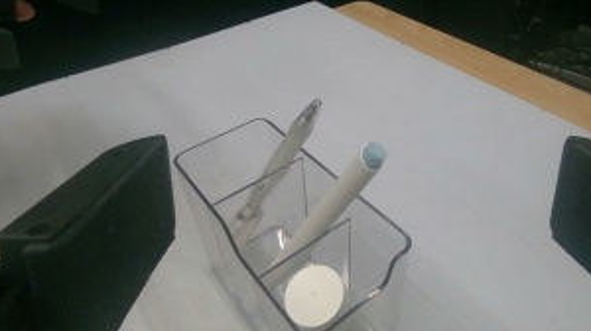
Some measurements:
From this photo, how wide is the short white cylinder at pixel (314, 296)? Looks like 2.5 cm.
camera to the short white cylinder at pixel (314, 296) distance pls It's roughly 18.5 cm from the lens.
